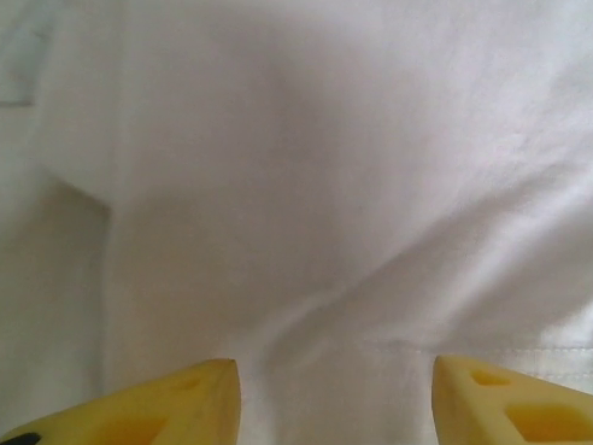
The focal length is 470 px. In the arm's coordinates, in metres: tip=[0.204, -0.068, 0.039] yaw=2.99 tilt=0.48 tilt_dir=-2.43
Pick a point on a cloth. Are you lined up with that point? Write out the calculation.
Cloth: pixel (357, 150)
Spot straight below the gripper: (301, 331)
Gap right in the image ≈ 0.015 m
Gap up in the image ≈ 0.046 m
Image right, in the arm's axes = (cos(yaw), sin(yaw)) = (cos(2.99), sin(2.99)) = (-0.989, 0.151)
Image up, in the arm's axes = (-sin(yaw), cos(yaw)) = (-0.151, -0.989)
Move = gap right × image right + gap up × image up = 0.015 × (-0.989, 0.151) + 0.046 × (-0.151, -0.989) = (-0.022, -0.043) m
New position = tip + move = (0.204, -0.068) + (-0.022, -0.043) = (0.182, -0.111) m
Distance to move = √((-0.022)² + (-0.043)²) = 0.048 m
Lined up (within 0.02 m)? 0.048 ≥ 0.02, so no
